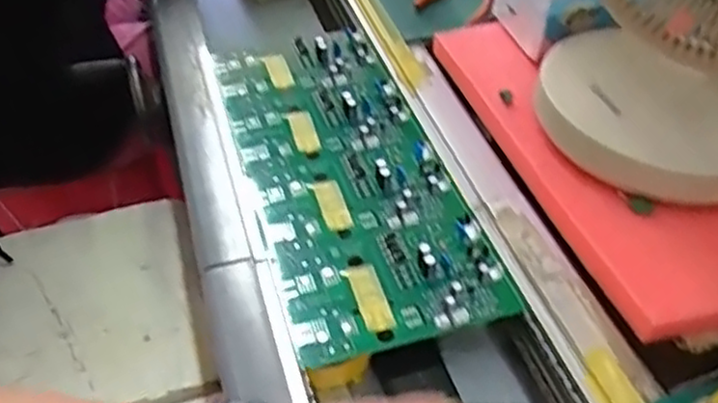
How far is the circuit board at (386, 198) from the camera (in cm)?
60.9
